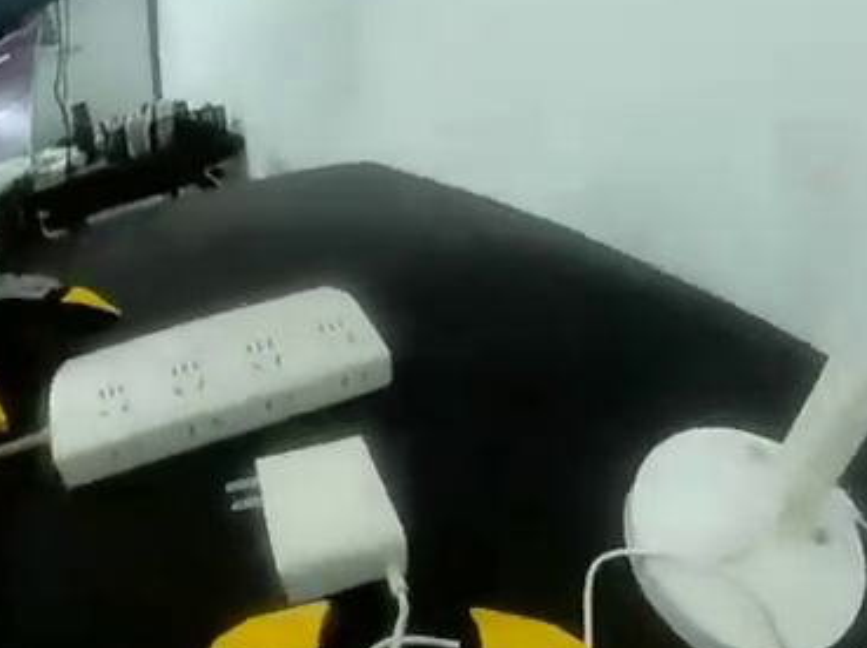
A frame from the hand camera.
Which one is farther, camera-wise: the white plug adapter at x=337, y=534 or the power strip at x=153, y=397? the power strip
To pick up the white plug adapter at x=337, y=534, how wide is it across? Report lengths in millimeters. 50 mm
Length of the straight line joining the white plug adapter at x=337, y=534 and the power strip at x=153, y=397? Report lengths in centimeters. 13.4 cm
